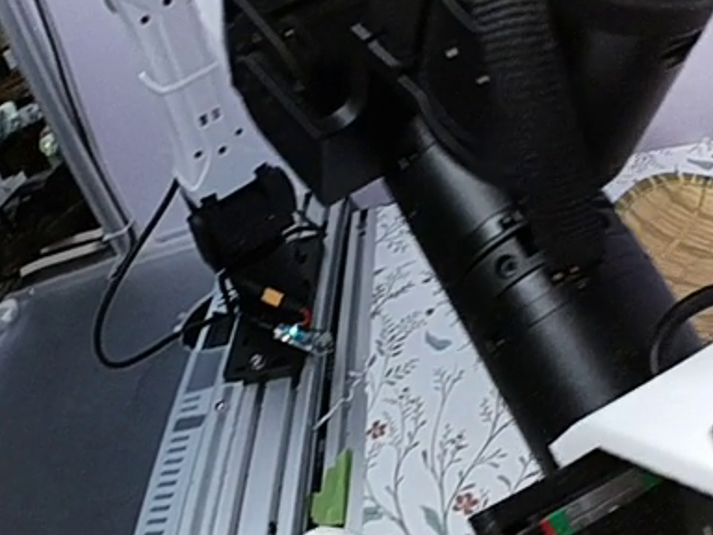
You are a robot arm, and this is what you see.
Q: pixel (481,214) vs pixel (693,106), which is further away
Options: pixel (693,106) | pixel (481,214)
A: pixel (693,106)
Q: At what distance from the camera does pixel (650,288) appear?
Options: 143 millimetres | 217 millimetres
A: 143 millimetres
Q: Can you tell how far pixel (600,30) is from the camera?
Options: 55 millimetres | 31 millimetres | 97 millimetres | 18 millimetres
A: 97 millimetres
